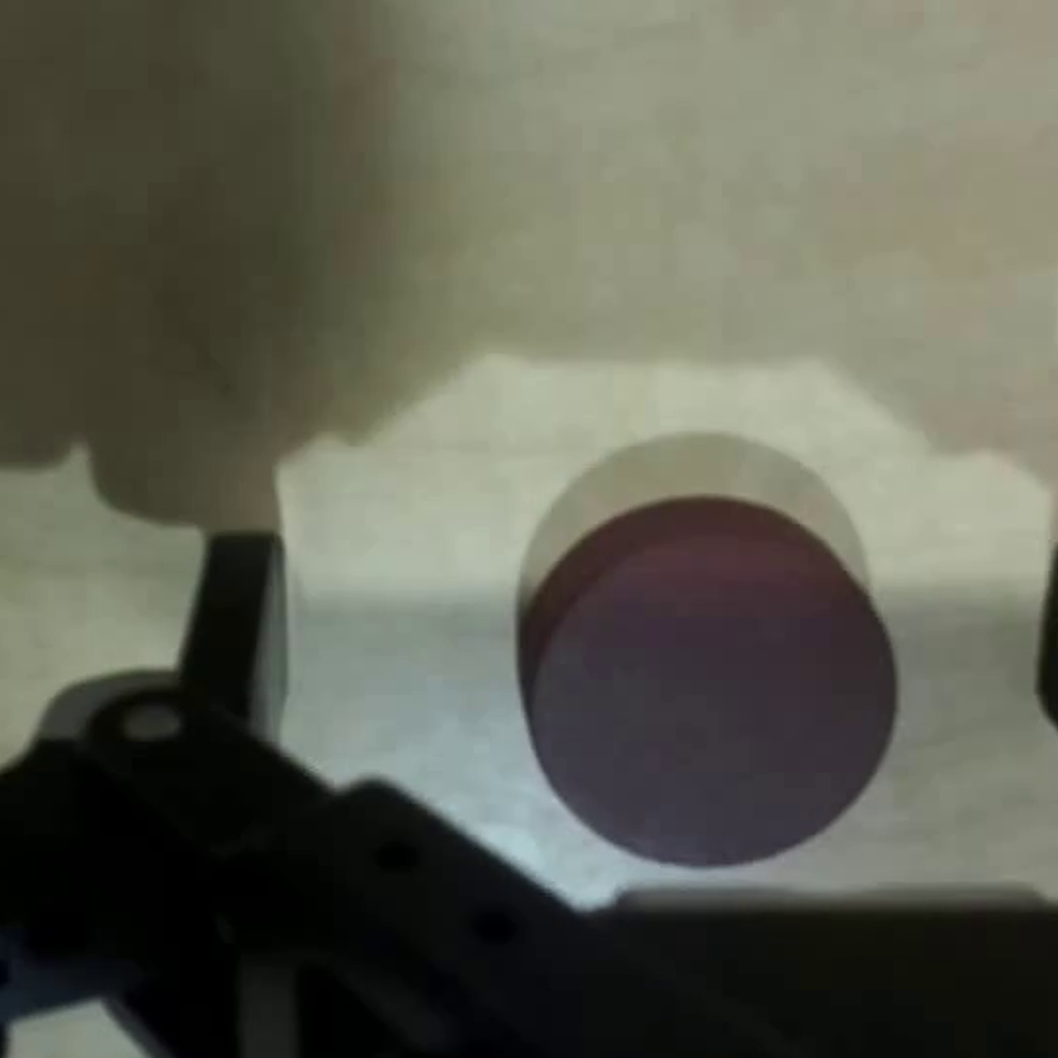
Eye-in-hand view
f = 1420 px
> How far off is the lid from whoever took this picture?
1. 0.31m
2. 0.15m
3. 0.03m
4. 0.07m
2
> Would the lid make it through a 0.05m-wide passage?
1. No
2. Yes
2
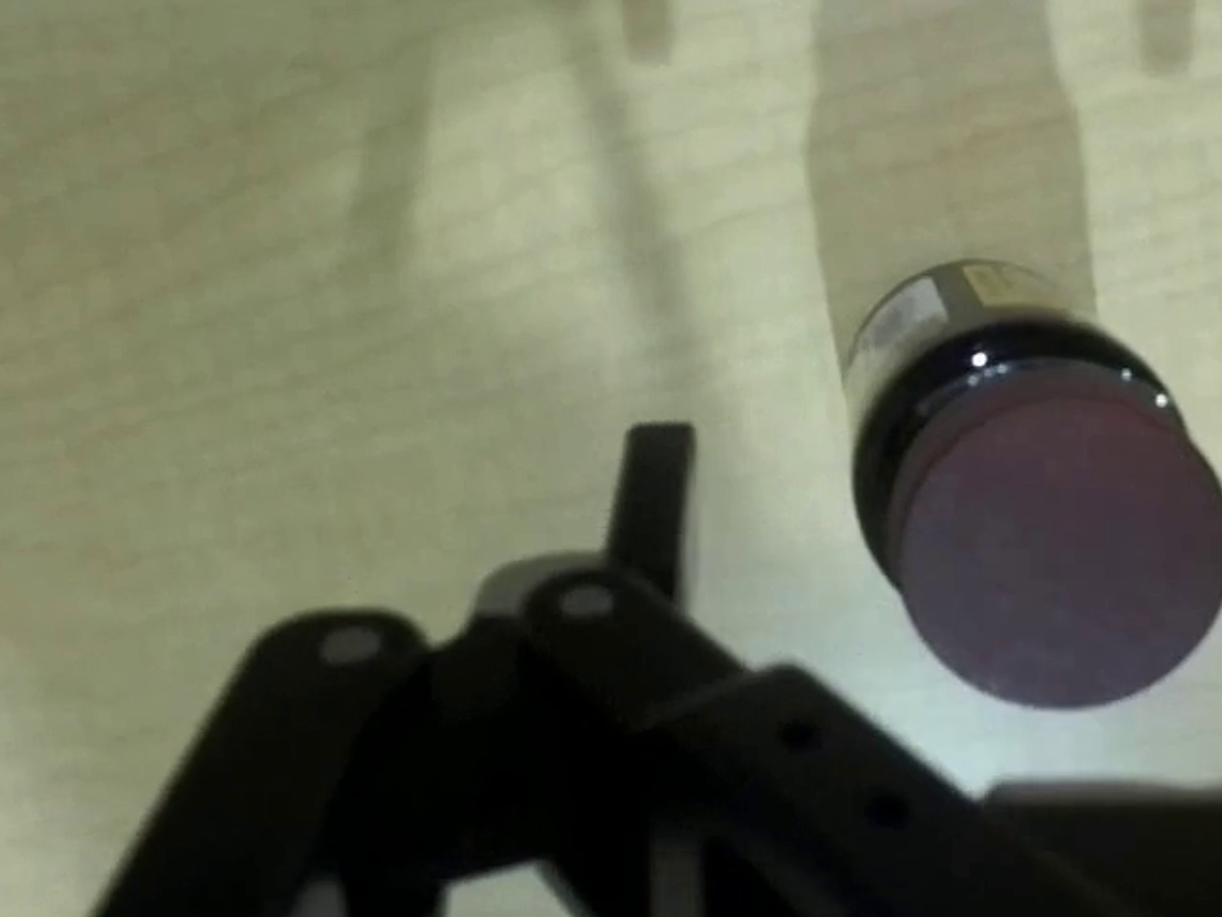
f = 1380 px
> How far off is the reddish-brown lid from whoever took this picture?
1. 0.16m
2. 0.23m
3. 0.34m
1
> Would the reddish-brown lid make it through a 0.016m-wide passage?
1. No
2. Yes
1
